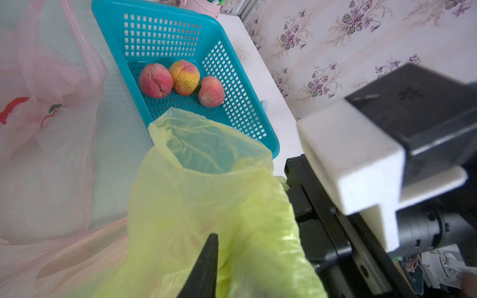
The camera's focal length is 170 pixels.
side shift to align with the pink peach located at [156, 82] - Left 152 mm.
fingertip approach offset of the bag located at [50, 94] - 207 mm.
measured depth of the teal basket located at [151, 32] - 339 mm.
sideways and up-down fingertip shift to the teal basket - Left 170 mm / up 129 mm.
the pink peach located at [156, 82] forward separation from the jaw tips along the gripper's axis - 278 mm.
